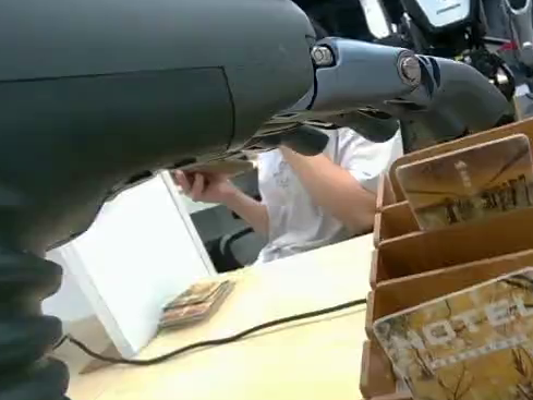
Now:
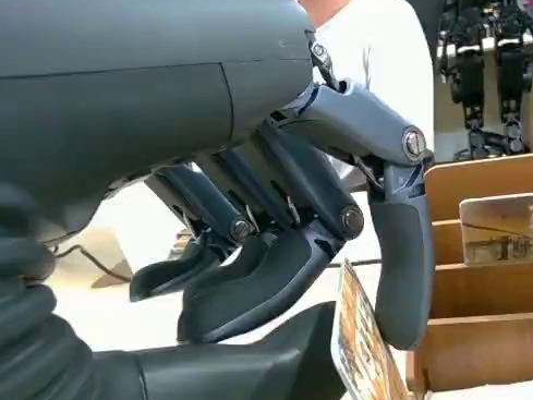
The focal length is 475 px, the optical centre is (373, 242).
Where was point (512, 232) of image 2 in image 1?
[451, 193]
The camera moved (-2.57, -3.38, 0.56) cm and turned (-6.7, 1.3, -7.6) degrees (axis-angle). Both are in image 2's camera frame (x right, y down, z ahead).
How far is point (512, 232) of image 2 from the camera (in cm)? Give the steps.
In image 1: (451, 193)
Lens distortion: small
Without the rotation = (451, 193) rotated by (6.7, -1.3, 7.6) degrees = (451, 147)
Parallax in y = 147 - 232 = -85 px
Pixels from centre = 147 - 242 = -95 px
Depth = (focal length * move down - pixels from centre * move ahead) / parallax = (475 * (-3.38) - (-95) * 0.56) / (-85) = (-1605.5 - (-53.2)) / (-85) = -1552.3 / (-85) = 18.3 cm
